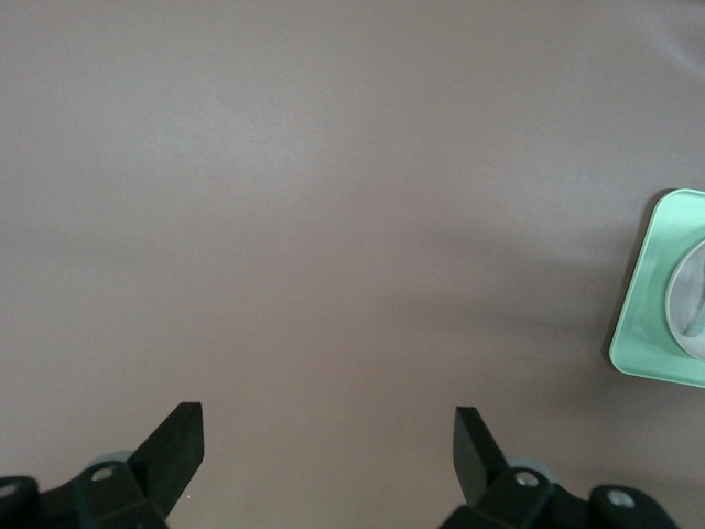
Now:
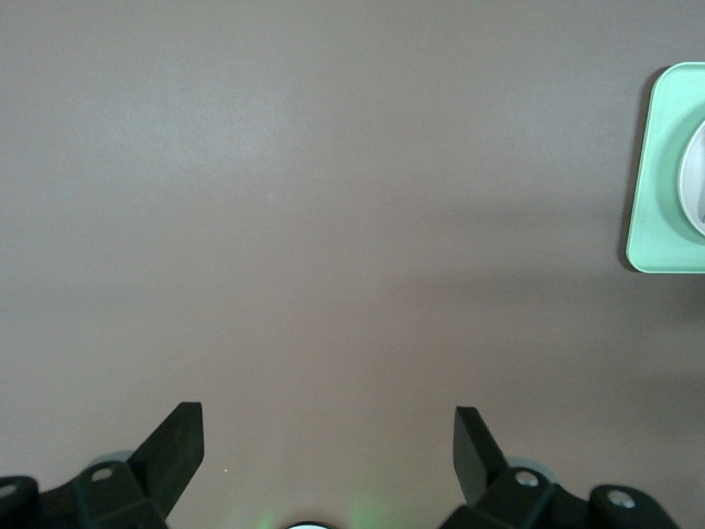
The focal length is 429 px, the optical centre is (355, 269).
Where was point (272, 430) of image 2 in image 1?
[241, 463]
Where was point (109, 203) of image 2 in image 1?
[124, 218]
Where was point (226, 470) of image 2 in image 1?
[187, 495]
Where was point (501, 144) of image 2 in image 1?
[509, 231]
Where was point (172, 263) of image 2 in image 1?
[174, 286]
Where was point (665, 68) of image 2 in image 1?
[670, 190]
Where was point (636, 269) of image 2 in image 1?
[615, 367]
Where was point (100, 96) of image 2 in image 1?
[136, 117]
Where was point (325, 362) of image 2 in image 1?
[305, 406]
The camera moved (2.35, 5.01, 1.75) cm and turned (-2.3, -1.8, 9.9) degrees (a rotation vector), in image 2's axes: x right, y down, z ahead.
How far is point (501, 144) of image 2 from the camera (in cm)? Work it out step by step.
Same point in image 1: (509, 231)
Lens distortion: small
Without the rotation = (509, 231) rotated by (2.3, 1.8, -9.9) degrees = (515, 186)
Disparity in y = 186 - 144 = 42 px
Pixels from centre = 186 - 269 = -83 px
Depth = (focal length × move down - pixels from centre × move ahead) / disparity = (429 × 5.01 - (-83) × 1.75) / 42 = (2149.29 - (-145.25)) / 42 = 2294.54 / 42 = 54.6 cm
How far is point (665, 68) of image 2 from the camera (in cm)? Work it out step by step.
Same point in image 1: (670, 190)
Lens distortion: small
Without the rotation = (670, 190) rotated by (2.3, 1.8, -9.9) degrees = (674, 114)
Disparity in y = 114 - 68 = 46 px
Pixels from centre = 114 - 269 = -155 px
Depth = (focal length × move down - pixels from centre × move ahead) / disparity = (429 × 5.01 - (-155) × 1.75) / 46 = (2149.29 - (-271.25)) / 46 = 2420.54 / 46 = 52.6 cm
